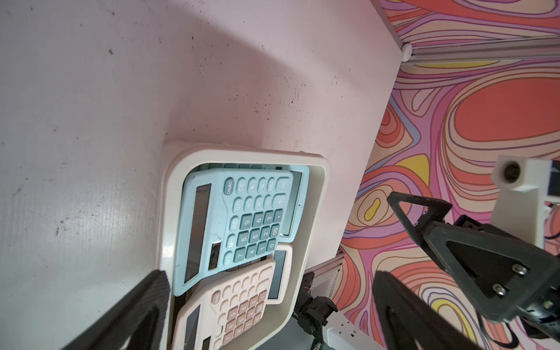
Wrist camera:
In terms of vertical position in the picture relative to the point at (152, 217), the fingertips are further down.
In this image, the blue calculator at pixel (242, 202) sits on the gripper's left.
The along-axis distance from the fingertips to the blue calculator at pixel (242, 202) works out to 0.12 meters.
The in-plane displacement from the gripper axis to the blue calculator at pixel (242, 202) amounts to 0.04 meters left and 0.04 meters down.
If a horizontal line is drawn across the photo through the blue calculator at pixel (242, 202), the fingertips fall below it.
